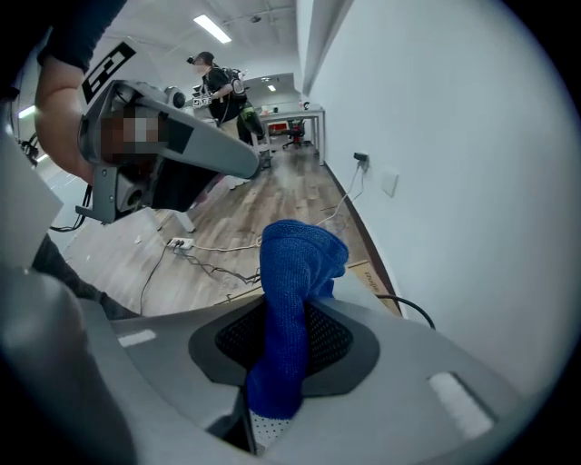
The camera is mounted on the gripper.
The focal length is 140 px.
Can you tell how far the cloth @ (288, 301) is from the camera? 8.9 cm.
Can you tell how far the spot at pixel (327, 104) is from the camera? 116.2 cm.
Can you tell how far the spot at pixel (346, 140) is from the camera? 83.9 cm.
Can you tell how far the spot at pixel (216, 311) is from the camera? 6.9 cm.
